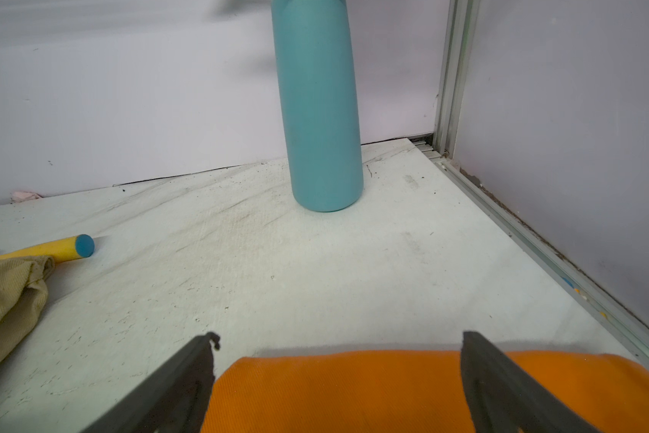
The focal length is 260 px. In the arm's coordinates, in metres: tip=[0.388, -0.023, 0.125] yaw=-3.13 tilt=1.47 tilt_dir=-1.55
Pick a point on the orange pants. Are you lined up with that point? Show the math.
Orange pants: at (348, 389)
Where the gripper would land if lowered vertically: below the image
Error right in the image ≈ 0.001 m
Error up in the image ≈ 0.022 m
Image right, in the arm's axes = (cos(yaw), sin(yaw)) = (cos(-3.13), sin(-3.13)) = (-1.000, -0.012)
Image up, in the arm's axes = (-sin(yaw), cos(yaw)) = (0.012, -1.000)
Move = error right × image right + error up × image up = 0.001 × (-1.000, -0.012) + 0.022 × (0.012, -1.000) = (-0.001, -0.022) m
New position = tip + move = (0.388, -0.023) + (-0.001, -0.022) = (0.387, -0.045) m
Distance to move = √((-0.001)² + (-0.022)²) = 0.022 m
Lined up (within 0.02 m)? 0.022 ≥ 0.02, so no
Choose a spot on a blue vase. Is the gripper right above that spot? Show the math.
Blue vase: at (316, 103)
Where the gripper would land if lowered vertically: below the image
Error right in the image ≈ -0.021 m
Error up in the image ≈ 0.238 m
Image right, in the arm's axes = (cos(yaw), sin(yaw)) = (cos(-3.13), sin(-3.13)) = (-1.000, -0.012)
Image up, in the arm's axes = (-sin(yaw), cos(yaw)) = (0.012, -1.000)
Move = error right × image right + error up × image up = -0.021 × (-1.000, -0.012) + 0.238 × (0.012, -1.000) = (0.024, -0.238) m
New position = tip + move = (0.388, -0.023) + (0.024, -0.238) = (0.412, -0.261) m
Distance to move = √(0.024² + (-0.238)²) = 0.239 m
Lined up (within 0.02 m)? 0.239 ≥ 0.02, so no
